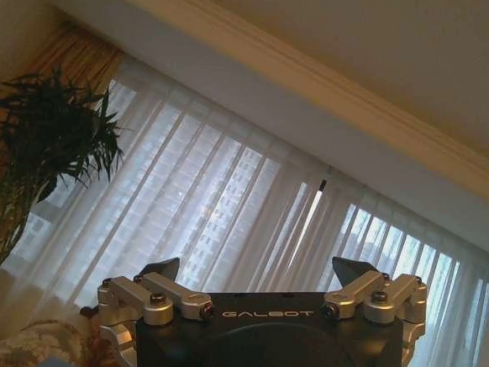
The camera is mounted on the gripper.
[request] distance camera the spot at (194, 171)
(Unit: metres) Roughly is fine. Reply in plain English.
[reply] Somewhere near 2.7 metres.
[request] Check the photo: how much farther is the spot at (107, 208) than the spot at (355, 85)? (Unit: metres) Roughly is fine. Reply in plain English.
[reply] By about 0.5 metres.
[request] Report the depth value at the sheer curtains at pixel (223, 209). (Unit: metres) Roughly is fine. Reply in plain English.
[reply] Depth: 2.7 metres.
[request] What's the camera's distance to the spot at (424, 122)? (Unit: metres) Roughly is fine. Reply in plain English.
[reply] I'd say 2.0 metres.
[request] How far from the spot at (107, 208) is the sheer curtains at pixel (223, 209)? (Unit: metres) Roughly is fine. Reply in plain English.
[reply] They're about 0.9 metres apart.
